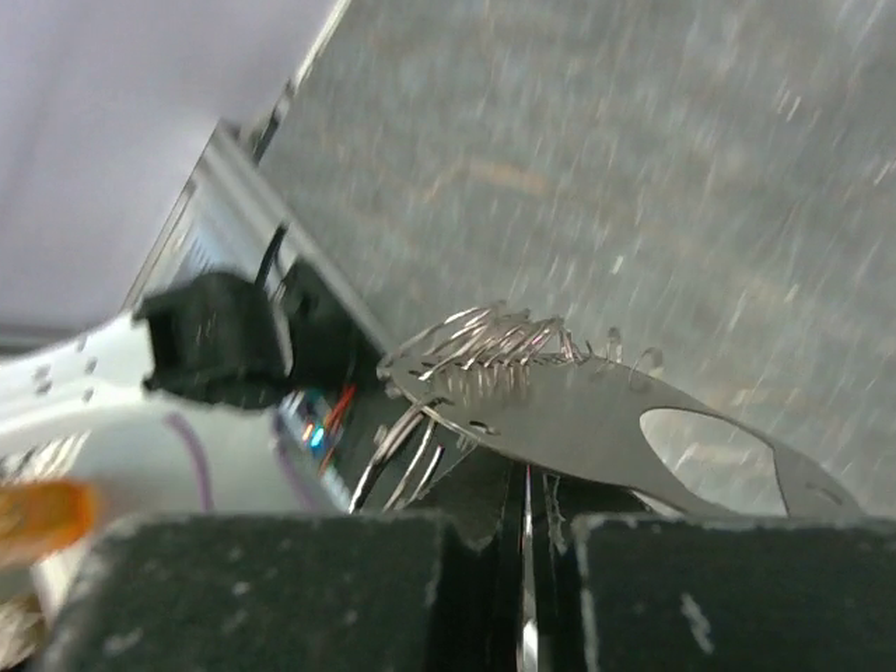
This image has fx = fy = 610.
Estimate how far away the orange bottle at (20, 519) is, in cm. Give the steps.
Actual size ≈ 8.7 cm
Endpoints: (19, 484), (22, 564)
Size in the image = sqrt((22 - 19)^2 + (564 - 484)^2) = 80 px
Depth = focal length * actual size / size in the image = 610 * 8.7 / 80 = 66.3 cm
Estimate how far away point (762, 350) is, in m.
0.337
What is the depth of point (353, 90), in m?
0.524
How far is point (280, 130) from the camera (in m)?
0.573
